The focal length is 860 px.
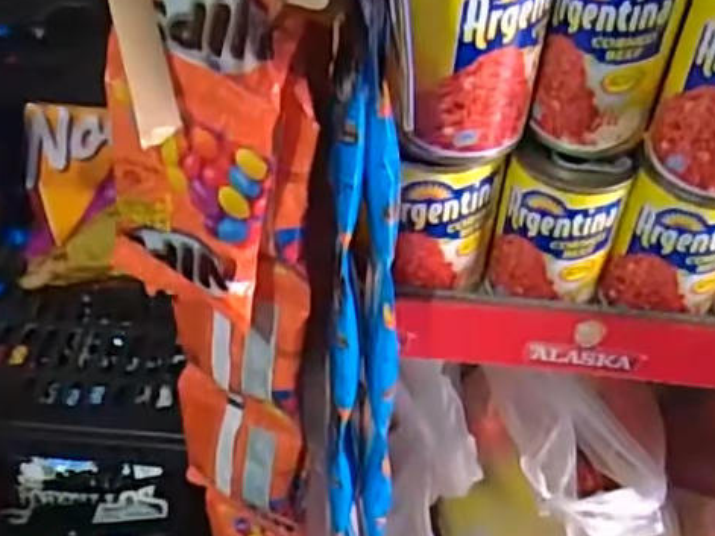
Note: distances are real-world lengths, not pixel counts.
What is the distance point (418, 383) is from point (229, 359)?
0.892 ft

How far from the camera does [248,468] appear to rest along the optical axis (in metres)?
0.409

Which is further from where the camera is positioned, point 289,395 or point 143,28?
point 289,395

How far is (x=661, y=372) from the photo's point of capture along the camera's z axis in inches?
15.56

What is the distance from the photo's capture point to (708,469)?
0.838m

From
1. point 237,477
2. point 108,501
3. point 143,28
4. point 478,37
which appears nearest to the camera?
point 143,28

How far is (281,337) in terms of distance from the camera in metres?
0.335

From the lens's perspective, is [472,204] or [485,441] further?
[485,441]

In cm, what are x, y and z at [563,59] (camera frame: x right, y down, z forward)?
(8.1, -8.2, 33.2)

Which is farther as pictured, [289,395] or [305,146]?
[289,395]

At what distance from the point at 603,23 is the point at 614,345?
0.152 meters

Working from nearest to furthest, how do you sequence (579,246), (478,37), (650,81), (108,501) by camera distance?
(478,37) < (650,81) < (579,246) < (108,501)

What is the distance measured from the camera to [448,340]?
0.399 metres

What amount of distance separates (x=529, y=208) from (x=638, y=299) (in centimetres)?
7.2

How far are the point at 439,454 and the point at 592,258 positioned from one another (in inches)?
10.71

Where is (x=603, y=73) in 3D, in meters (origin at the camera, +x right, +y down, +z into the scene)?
(0.095, -0.075, 0.325)

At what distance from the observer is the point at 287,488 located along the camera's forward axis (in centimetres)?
41.2

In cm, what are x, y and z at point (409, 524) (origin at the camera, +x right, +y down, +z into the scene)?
(3.9, 19.4, 66.2)

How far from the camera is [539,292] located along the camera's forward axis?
0.385 meters

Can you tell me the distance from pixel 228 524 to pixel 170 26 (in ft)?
1.077

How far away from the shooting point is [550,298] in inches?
15.21

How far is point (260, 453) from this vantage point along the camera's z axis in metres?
0.399

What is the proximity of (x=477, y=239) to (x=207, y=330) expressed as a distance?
12.3 centimetres
